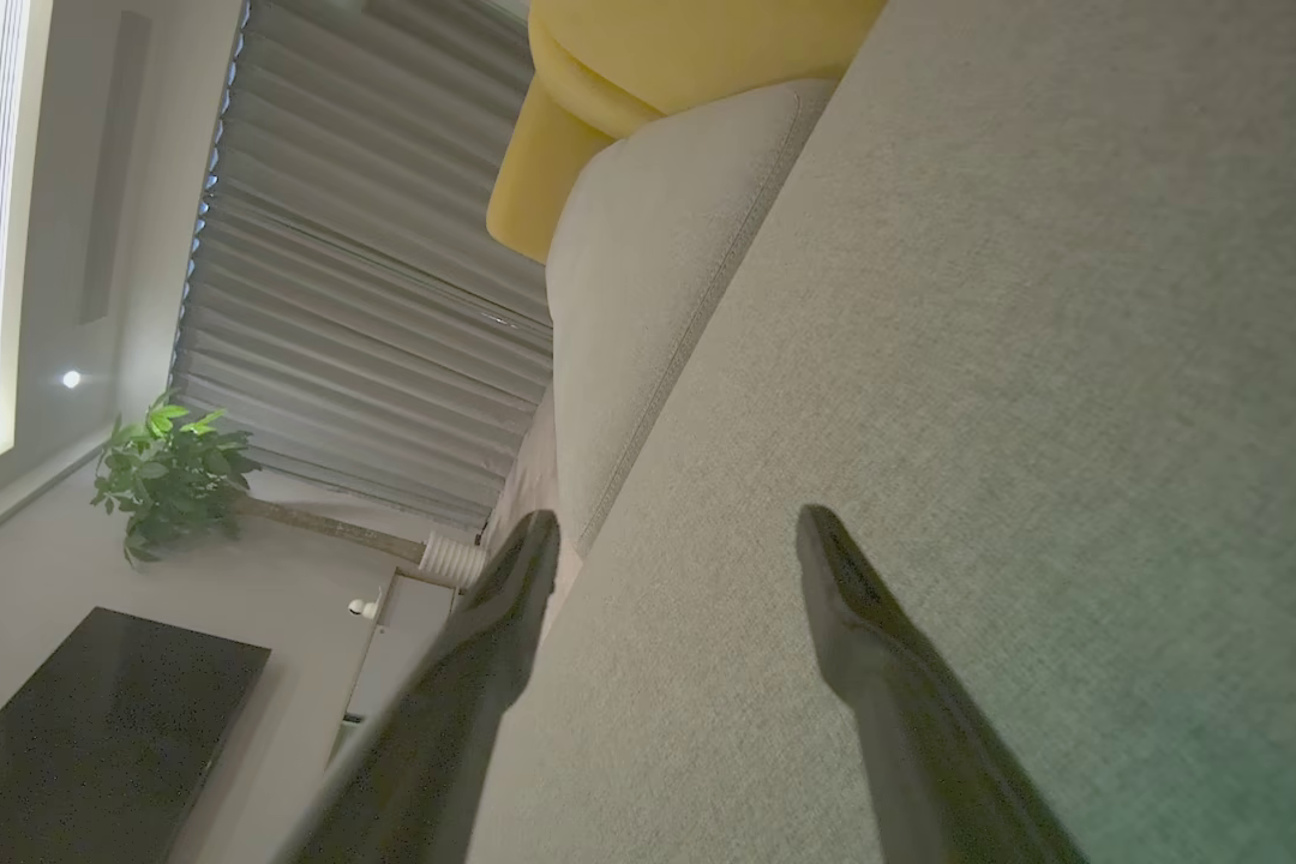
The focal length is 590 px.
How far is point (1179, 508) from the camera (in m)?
0.112
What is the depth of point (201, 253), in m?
3.150
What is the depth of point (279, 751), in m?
2.376
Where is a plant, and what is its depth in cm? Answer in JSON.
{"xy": [174, 466], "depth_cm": 282.1}
